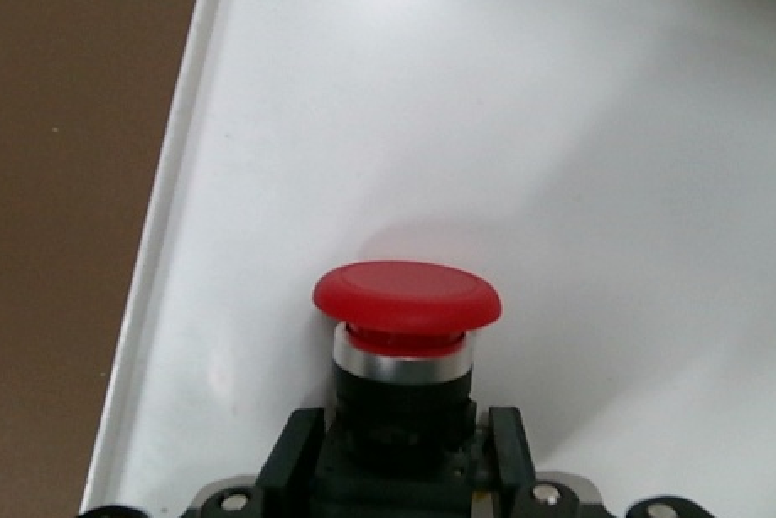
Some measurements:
### How long would the red button be if I held it up to a ruler in mm? Write numbers in words.
Thirty-seven millimetres.

